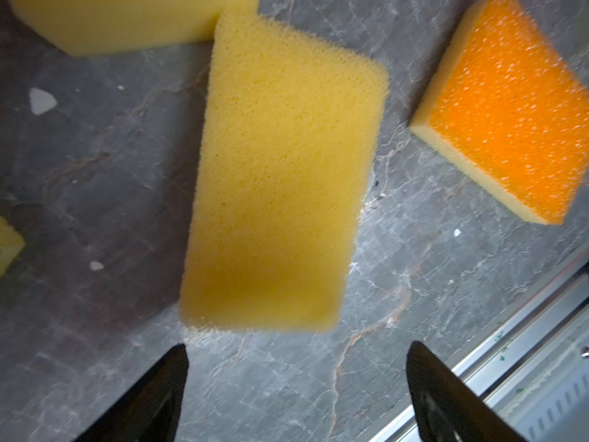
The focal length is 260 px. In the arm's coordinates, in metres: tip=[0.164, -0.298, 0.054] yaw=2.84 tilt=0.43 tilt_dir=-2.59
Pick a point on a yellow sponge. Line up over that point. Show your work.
Yellow sponge: at (298, 94)
Spot straight below the gripper: (286, 330)
Gap right in the picture: about 0.005 m
Gap up in the picture: about 0.089 m
Picture right, in the arm's axes = (cos(yaw), sin(yaw)) = (cos(2.84), sin(2.84)) = (-0.955, 0.297)
Picture up, in the arm's axes = (-sin(yaw), cos(yaw)) = (-0.297, -0.955)
Move = gap right * picture right + gap up * picture up = 0.005 * (-0.955, 0.297) + 0.089 * (-0.297, -0.955) = (-0.031, -0.084) m
New position = tip + move = (0.164, -0.298) + (-0.031, -0.084) = (0.133, -0.382) m
Length of the move = sqrt((-0.031)^2 + (-0.084)^2) = 0.090 m
Lined up already (within 0.02 m)? 0.090 >= 0.02, so no
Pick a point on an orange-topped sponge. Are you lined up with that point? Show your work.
Orange-topped sponge: at (508, 115)
Spot straight below the gripper: (286, 330)
Gap right in the picture: about 0.121 m
Gap up in the picture: about 0.090 m
Picture right, in the arm's axes = (cos(yaw), sin(yaw)) = (cos(2.84), sin(2.84)) = (-0.955, 0.297)
Picture up, in the arm's axes = (-sin(yaw), cos(yaw)) = (-0.297, -0.955)
Move = gap right * picture right + gap up * picture up = 0.121 * (-0.955, 0.297) + 0.090 * (-0.297, -0.955) = (-0.142, -0.050) m
New position = tip + move = (0.164, -0.298) + (-0.142, -0.050) = (0.022, -0.348) m
Length of the move = sqrt((-0.142)^2 + (-0.050)^2) = 0.151 m
Lined up (within 0.02 m)? 0.151 >= 0.02, so no
